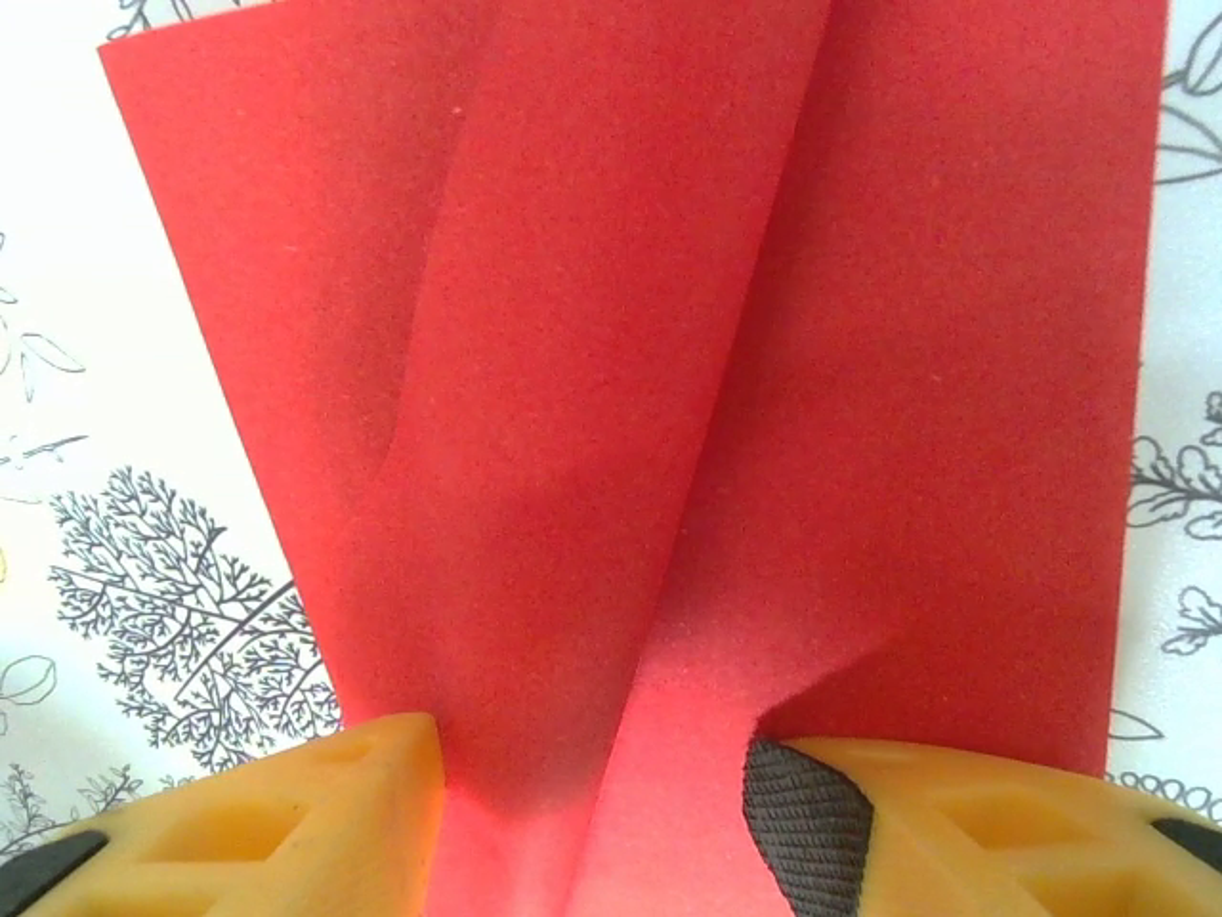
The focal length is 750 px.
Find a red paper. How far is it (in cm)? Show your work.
Location: (489, 352)
Edge pixels: (252, 458), (1125, 458)
Span in pixels = 1125 - 252 = 873 px
Physical span ≈ 8.4 cm
Distance = focal length · physical span / span in pixels = 750 · 8.4 / 873 = 7.2 cm
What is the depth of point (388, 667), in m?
0.087
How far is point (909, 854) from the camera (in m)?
0.062
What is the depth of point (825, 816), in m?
0.070
